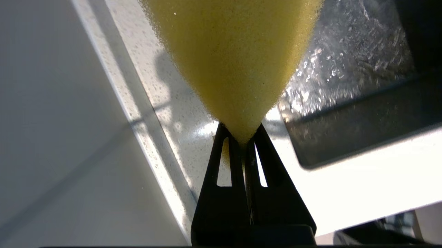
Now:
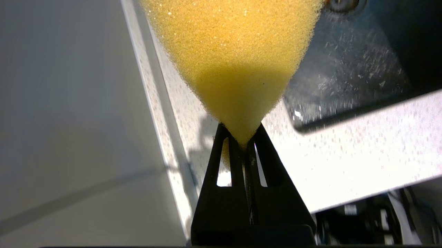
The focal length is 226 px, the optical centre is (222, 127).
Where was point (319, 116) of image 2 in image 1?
[319, 108]
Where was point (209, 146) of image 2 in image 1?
hidden
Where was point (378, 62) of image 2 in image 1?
[385, 42]
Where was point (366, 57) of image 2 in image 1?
[372, 34]
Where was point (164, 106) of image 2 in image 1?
[163, 157]
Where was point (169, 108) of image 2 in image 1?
[168, 152]
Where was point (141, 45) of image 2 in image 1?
[125, 94]
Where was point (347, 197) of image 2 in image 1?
[347, 221]
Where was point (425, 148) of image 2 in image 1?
[424, 176]
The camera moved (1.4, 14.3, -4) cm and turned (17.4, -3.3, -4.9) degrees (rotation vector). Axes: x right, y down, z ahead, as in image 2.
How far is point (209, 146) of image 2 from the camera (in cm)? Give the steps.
In image 1: hidden, so can't triangulate
Depth ≈ 32.1 cm
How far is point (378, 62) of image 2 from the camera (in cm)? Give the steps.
In image 1: (385, 42)
Lens distortion: small
Corrected for the turn = (385, 42) rotated by (-17.4, 3.3, 4.9) degrees = (399, 127)
Disparity in y = 127 - 62 = 65 px
Pixels from centre = 127 - 127 = 0 px
Depth = (focal length × move down - pixels from centre × move ahead) / disparity = (226 × 14.3 - 0 × (-4)) / 65 = (3231.8 - 0) / 65 = 3231.8 / 65 = 49.7 cm
